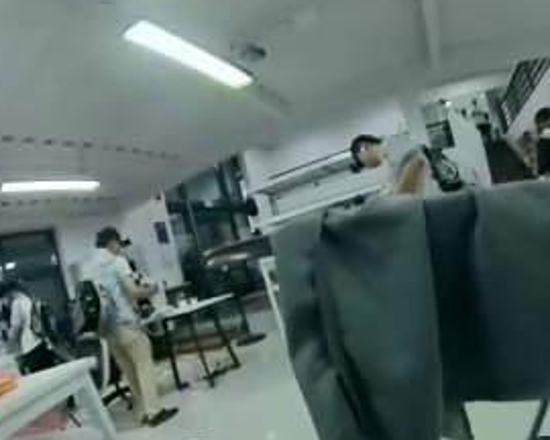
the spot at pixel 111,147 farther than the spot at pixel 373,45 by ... 0.94 m
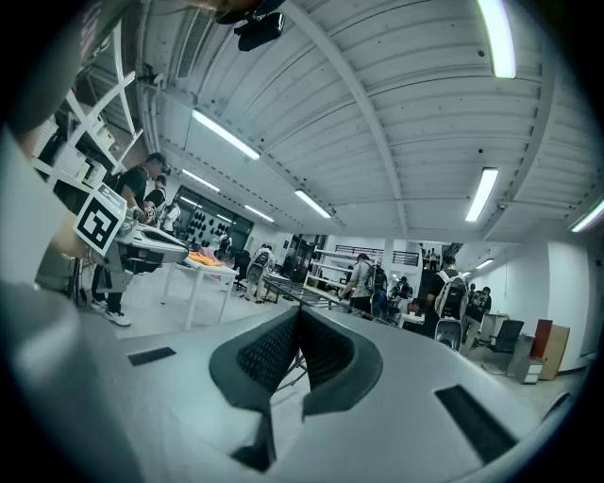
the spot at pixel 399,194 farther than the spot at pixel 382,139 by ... 0.72 m
